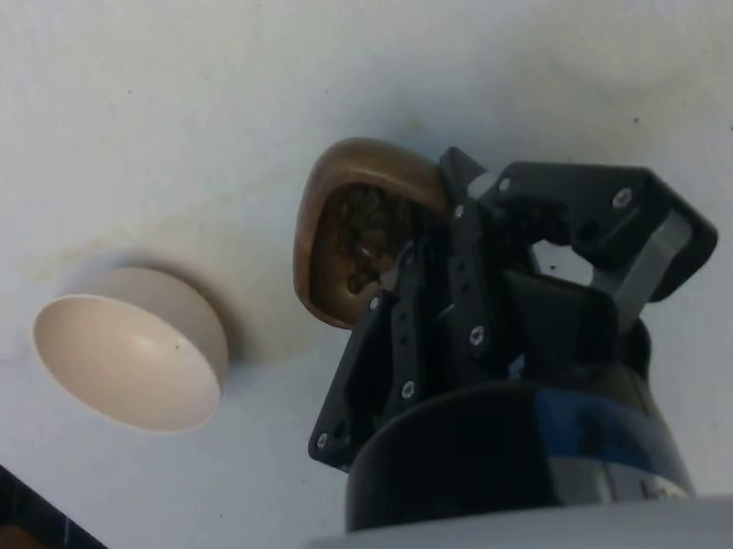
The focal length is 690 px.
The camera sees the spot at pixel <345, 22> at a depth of 30 cm.
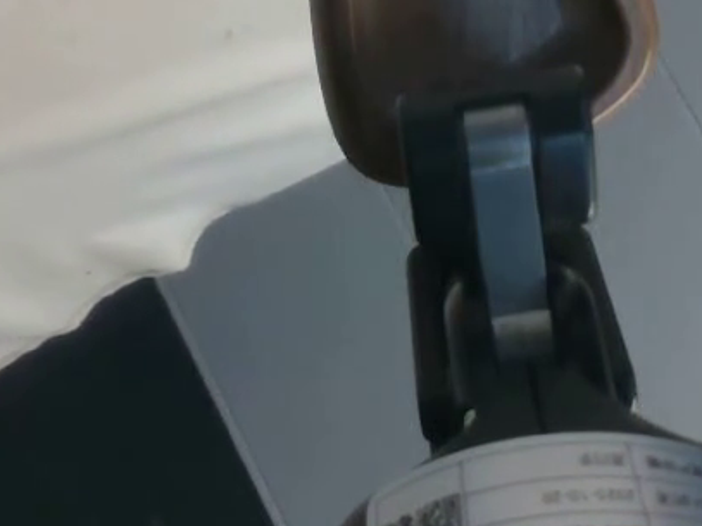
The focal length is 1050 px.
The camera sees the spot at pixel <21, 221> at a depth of 64 cm.
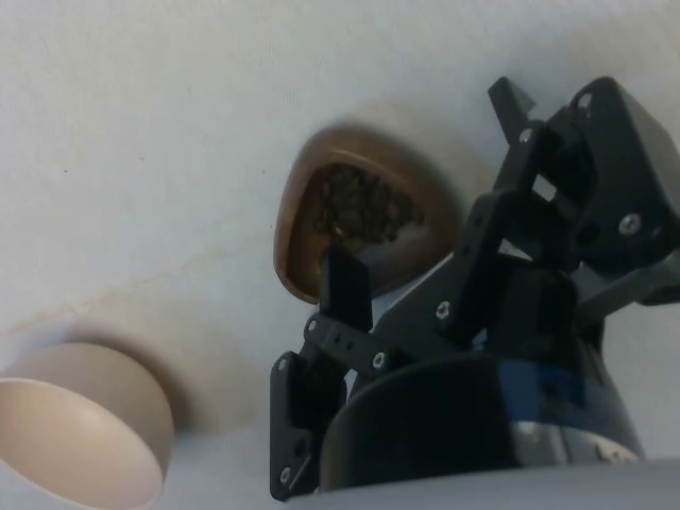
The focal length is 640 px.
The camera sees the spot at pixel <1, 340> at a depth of 42 cm.
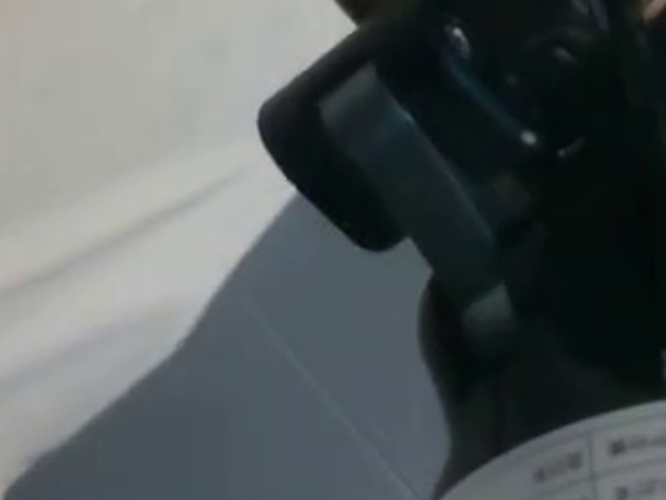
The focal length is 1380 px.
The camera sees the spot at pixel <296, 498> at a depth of 151 cm.
